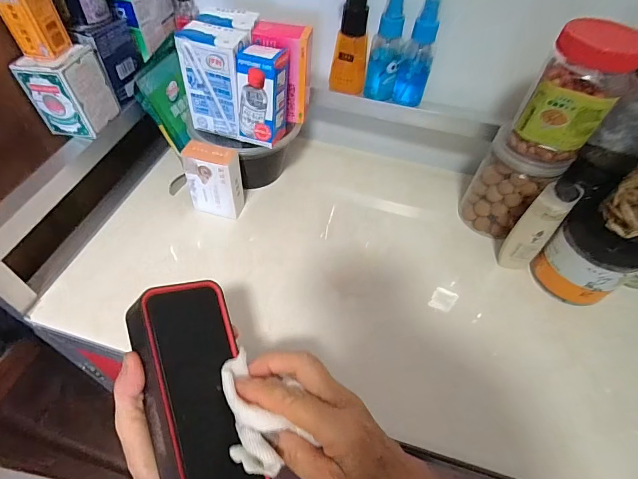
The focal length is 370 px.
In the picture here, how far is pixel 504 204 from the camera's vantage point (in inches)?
17.77

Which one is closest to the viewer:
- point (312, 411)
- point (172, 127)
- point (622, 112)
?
point (312, 411)

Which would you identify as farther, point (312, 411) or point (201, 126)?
point (201, 126)

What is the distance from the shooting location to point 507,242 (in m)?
0.44

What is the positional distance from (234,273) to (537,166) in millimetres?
349

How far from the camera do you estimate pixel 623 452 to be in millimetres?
338

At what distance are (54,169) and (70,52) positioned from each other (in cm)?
11.8

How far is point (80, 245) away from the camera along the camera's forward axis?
0.43 meters

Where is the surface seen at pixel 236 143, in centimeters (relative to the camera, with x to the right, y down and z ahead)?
(-10.3, -11.4, 45.8)

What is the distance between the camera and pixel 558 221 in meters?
0.39

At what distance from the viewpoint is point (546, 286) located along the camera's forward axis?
0.44m

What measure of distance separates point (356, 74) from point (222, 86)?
0.18 metres

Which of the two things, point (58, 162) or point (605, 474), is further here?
point (58, 162)

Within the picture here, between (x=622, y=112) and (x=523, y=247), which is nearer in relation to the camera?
(x=622, y=112)

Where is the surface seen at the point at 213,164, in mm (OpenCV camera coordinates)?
(-120, -81, 418)

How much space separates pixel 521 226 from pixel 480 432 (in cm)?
22.0

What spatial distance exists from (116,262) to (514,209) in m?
0.47

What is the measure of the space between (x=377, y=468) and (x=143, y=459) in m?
0.16

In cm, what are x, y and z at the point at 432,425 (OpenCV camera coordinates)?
(10.7, 17.9, 34.4)

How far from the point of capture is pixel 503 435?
33.4cm

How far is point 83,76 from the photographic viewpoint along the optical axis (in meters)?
0.39

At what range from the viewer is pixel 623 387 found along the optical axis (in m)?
0.37

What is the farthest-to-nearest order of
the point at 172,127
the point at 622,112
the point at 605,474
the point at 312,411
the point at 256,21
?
1. the point at 172,127
2. the point at 256,21
3. the point at 622,112
4. the point at 605,474
5. the point at 312,411
